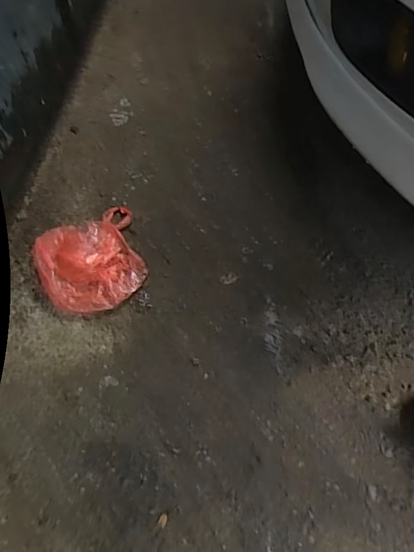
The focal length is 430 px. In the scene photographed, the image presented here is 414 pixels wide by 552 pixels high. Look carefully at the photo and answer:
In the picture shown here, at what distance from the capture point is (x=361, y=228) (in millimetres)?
707

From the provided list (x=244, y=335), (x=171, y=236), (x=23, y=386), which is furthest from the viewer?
(x=171, y=236)

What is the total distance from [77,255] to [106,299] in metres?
0.083

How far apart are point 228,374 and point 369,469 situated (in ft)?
0.646

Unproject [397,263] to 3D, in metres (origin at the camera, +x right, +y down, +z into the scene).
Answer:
(0.299, -0.020, 0.669)

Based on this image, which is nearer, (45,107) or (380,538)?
(380,538)

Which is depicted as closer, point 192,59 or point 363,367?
point 363,367

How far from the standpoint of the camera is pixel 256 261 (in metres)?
0.651

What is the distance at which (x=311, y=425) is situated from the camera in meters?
0.519

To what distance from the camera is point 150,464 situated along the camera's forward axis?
0.482m

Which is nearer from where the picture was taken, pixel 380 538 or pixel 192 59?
pixel 380 538

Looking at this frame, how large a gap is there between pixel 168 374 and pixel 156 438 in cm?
7.9

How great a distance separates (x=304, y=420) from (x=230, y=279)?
0.221m

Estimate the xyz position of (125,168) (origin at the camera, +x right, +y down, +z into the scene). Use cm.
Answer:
(-14.4, -18.8, 74.9)

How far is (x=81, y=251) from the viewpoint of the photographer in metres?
0.622

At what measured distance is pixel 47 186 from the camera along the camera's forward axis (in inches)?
28.23

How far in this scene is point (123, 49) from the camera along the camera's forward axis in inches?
38.38

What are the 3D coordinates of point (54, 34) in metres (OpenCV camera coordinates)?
(-0.253, -0.400, 0.707)

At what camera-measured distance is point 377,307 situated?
0.623 m

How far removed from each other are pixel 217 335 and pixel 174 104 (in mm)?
523

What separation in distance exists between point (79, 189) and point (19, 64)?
0.652 feet

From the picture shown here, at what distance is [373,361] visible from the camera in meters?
0.574

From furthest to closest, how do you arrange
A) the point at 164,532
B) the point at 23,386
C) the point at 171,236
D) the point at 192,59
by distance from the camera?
1. the point at 192,59
2. the point at 171,236
3. the point at 23,386
4. the point at 164,532
